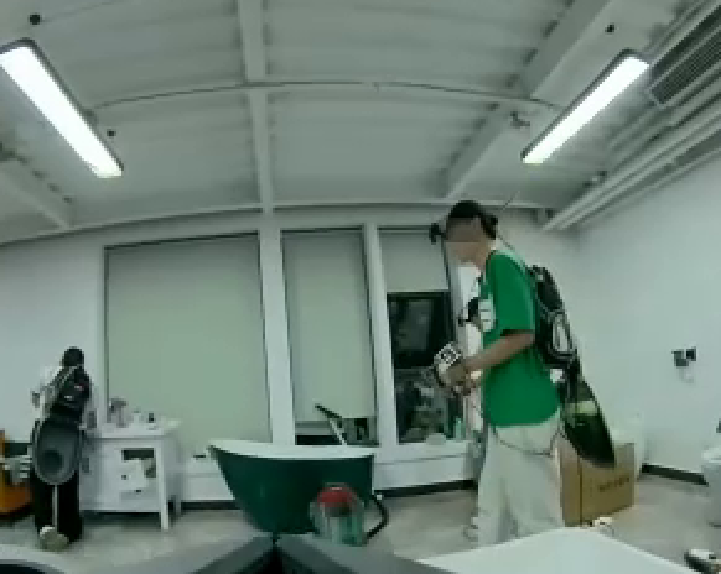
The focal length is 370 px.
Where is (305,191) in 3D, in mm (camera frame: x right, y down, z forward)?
(-483, -889, 3446)

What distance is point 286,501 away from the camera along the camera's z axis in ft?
7.533

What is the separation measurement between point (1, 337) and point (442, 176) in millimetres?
4687

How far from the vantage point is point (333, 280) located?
3680 millimetres

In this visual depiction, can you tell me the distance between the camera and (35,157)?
85.81 inches

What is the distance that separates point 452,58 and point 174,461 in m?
3.623

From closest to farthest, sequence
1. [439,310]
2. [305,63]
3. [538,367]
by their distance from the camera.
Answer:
1. [538,367]
2. [305,63]
3. [439,310]

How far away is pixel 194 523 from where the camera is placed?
7.735ft

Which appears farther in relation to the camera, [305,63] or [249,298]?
[249,298]

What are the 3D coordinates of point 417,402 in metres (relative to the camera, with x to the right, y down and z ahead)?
(0.579, 1.102, 3.559)

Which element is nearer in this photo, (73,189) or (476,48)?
(476,48)

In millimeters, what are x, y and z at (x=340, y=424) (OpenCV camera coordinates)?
(-158, 1276, 3331)

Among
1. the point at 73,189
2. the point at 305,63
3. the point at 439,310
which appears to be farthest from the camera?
the point at 439,310

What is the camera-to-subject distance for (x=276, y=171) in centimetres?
322.1

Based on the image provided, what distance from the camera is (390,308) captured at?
3.724 m

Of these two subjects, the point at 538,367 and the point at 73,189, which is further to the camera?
the point at 73,189

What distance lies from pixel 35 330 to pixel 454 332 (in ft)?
13.790

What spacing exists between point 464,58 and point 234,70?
1.402 metres

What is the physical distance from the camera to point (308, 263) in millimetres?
3662

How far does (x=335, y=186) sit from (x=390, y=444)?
2.440 metres

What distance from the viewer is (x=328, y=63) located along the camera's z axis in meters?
2.177

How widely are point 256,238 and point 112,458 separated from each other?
2378mm

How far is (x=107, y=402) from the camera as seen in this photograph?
2.816 meters
